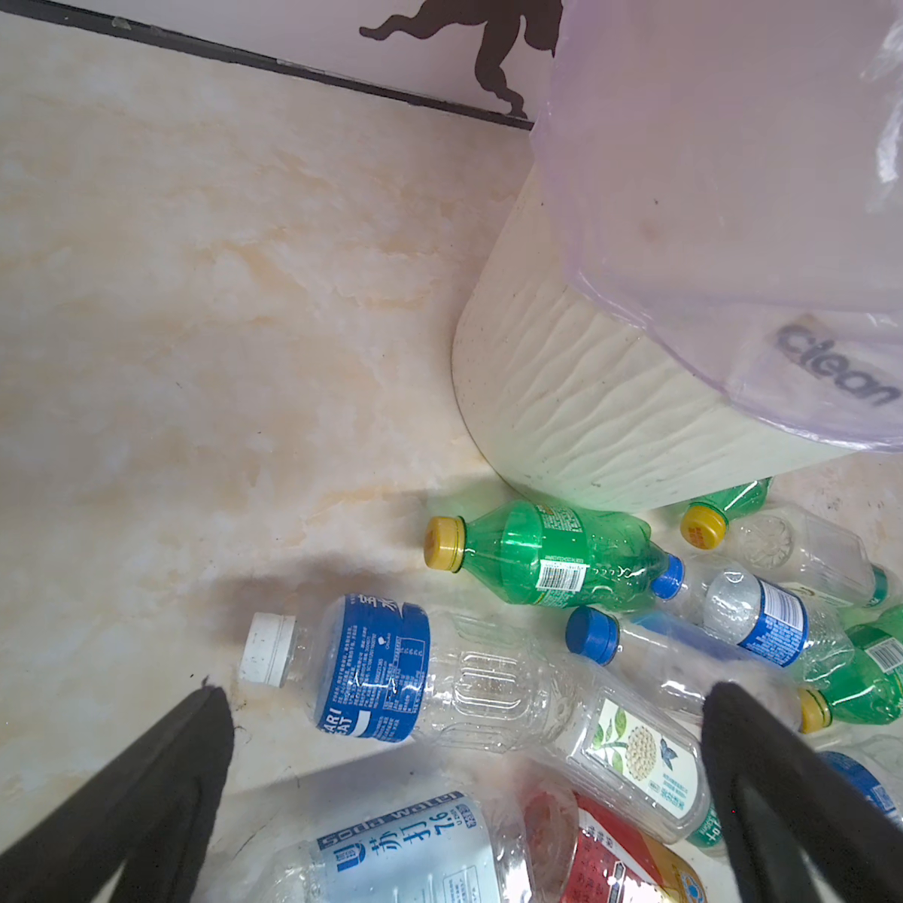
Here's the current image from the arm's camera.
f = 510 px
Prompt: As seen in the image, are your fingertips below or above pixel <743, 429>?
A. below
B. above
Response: A. below

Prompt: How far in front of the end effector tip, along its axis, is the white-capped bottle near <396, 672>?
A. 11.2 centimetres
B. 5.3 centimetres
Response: A. 11.2 centimetres

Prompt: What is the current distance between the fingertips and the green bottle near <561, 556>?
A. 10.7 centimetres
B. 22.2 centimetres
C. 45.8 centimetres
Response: B. 22.2 centimetres

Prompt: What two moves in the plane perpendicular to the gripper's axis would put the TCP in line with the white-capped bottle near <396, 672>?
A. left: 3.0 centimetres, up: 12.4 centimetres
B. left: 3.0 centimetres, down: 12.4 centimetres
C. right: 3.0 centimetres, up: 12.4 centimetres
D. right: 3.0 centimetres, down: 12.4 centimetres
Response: B. left: 3.0 centimetres, down: 12.4 centimetres

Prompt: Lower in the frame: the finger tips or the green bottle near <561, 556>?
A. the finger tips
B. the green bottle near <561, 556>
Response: A. the finger tips

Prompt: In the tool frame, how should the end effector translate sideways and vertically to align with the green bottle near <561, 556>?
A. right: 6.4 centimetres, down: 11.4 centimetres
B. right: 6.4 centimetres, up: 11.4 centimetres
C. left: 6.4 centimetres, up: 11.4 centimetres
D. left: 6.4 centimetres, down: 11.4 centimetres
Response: A. right: 6.4 centimetres, down: 11.4 centimetres

